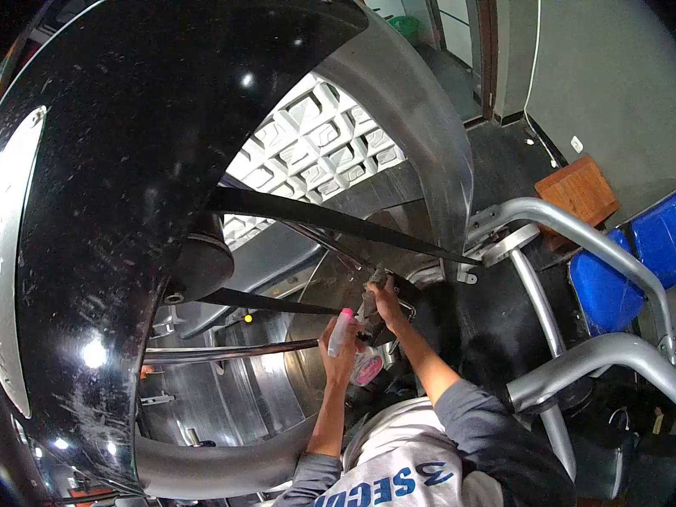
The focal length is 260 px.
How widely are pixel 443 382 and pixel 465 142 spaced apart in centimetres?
38.7

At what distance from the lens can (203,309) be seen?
117.7 centimetres

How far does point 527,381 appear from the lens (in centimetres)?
26.0

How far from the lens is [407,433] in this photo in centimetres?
37.9

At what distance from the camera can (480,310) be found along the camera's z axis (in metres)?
1.156

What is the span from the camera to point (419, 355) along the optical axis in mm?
441

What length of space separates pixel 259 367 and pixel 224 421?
690 millimetres

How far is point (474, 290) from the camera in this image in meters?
1.192

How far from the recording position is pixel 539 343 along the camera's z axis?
0.952 m

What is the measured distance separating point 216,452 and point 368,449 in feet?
0.964

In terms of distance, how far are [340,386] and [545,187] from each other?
44.91 inches

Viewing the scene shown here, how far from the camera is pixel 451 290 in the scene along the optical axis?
1250 millimetres

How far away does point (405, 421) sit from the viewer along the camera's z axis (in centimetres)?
41.1

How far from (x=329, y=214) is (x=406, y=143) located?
131 mm

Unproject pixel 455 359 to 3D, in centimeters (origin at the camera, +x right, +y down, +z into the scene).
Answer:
(61.3, 55.1, 117.6)

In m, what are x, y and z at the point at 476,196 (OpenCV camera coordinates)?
(0.813, -0.347, 1.348)

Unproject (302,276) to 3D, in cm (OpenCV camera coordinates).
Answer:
(-20.1, 12.6, 145.6)
